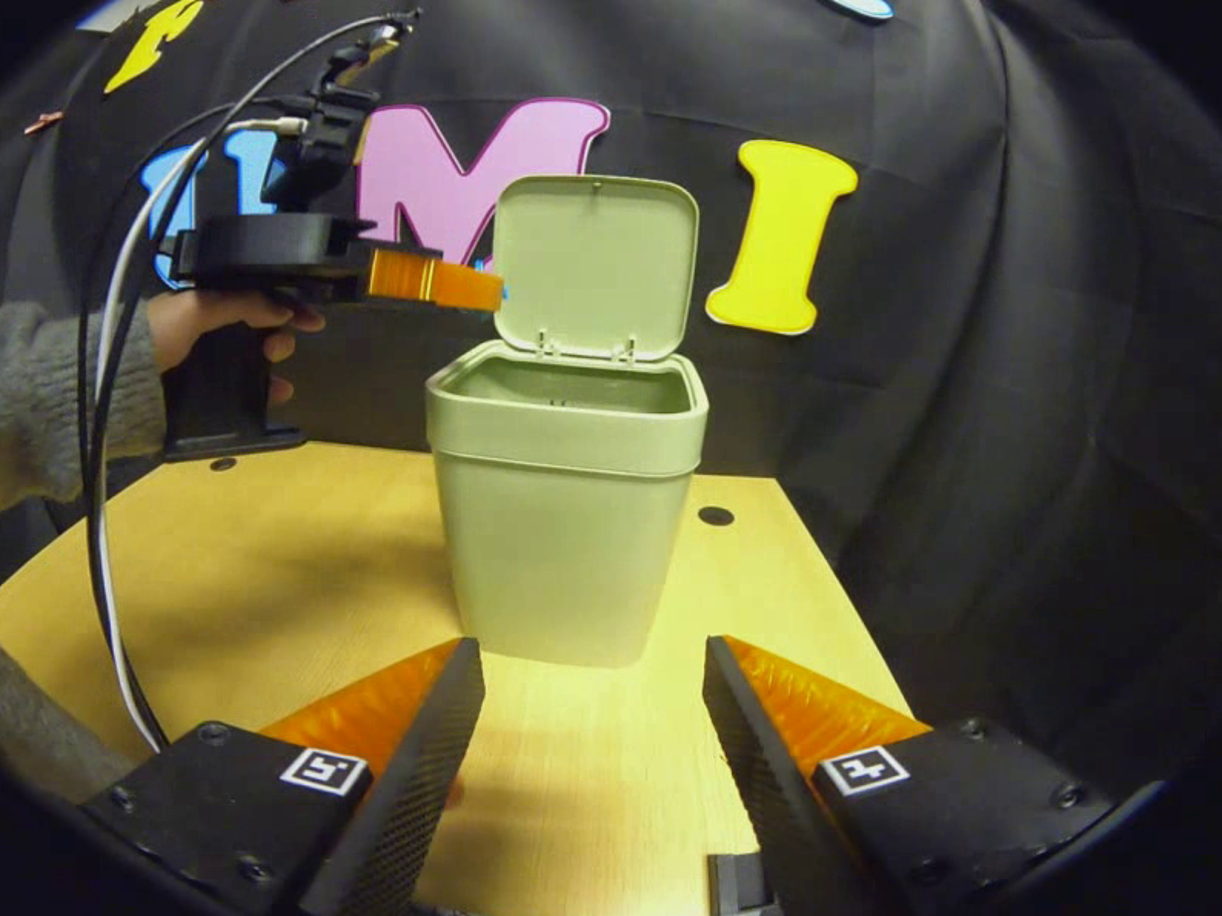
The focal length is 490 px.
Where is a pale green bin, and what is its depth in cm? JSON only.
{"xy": [567, 395], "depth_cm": 50.9}
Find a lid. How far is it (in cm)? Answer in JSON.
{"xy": [595, 229], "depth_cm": 42.0}
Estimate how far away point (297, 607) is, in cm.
43.7
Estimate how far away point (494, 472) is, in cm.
33.0
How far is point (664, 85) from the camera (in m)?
0.44
